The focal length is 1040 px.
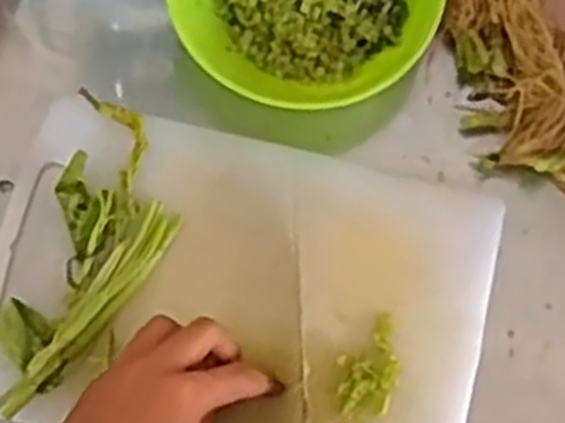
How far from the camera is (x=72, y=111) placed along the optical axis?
2.202ft

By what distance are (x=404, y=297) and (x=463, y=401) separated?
0.237 feet

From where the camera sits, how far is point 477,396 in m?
0.646

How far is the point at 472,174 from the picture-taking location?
68.1cm

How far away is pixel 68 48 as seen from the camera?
3.494 feet

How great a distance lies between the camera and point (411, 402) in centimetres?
63.8

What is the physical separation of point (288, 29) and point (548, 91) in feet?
0.546

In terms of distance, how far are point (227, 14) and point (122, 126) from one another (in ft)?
0.328

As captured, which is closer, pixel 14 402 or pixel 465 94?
pixel 14 402

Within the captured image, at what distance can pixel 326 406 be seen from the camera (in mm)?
625

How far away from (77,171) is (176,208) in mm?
67

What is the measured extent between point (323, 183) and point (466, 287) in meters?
0.111

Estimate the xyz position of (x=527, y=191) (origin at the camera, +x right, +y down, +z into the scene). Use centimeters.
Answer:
(15.9, -1.3, 68.3)

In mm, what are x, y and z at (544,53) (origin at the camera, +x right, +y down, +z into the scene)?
(165, -100, 661)

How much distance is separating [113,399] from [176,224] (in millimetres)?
129

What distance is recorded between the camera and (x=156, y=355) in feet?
1.908

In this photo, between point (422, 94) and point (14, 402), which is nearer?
point (14, 402)

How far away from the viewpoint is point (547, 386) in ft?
2.122

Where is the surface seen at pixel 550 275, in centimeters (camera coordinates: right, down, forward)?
(16.9, 4.0, 66.7)

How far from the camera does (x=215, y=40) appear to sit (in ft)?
2.193
